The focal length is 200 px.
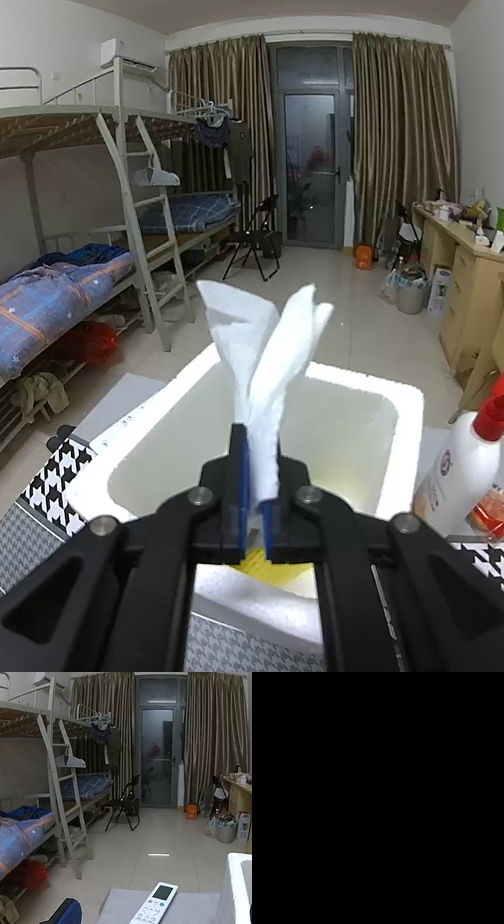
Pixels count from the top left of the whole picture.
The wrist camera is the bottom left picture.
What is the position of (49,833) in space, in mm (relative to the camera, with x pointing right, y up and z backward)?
(-688, -280, -1711)

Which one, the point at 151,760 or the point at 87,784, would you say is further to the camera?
the point at 151,760

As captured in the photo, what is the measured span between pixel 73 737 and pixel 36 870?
2.867m

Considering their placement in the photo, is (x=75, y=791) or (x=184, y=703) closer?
(x=75, y=791)

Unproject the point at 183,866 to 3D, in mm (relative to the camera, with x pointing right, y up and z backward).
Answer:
(557, -666, -1876)

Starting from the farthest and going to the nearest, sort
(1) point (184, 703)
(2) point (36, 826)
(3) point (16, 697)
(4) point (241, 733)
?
1. (1) point (184, 703)
2. (4) point (241, 733)
3. (3) point (16, 697)
4. (2) point (36, 826)

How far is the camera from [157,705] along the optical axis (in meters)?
3.648

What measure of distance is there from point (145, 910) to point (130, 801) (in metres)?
2.920

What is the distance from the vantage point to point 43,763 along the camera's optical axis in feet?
10.433

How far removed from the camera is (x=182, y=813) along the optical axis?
11.793 feet

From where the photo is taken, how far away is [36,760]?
9.827 ft

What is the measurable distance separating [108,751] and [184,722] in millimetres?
1494

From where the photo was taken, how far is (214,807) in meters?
3.021

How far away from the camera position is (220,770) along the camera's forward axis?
3.428 metres

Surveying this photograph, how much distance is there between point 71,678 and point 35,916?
4.179 m

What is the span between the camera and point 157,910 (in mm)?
352

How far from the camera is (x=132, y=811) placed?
11.249 feet

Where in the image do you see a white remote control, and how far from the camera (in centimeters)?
[150,914], 34.1 centimeters
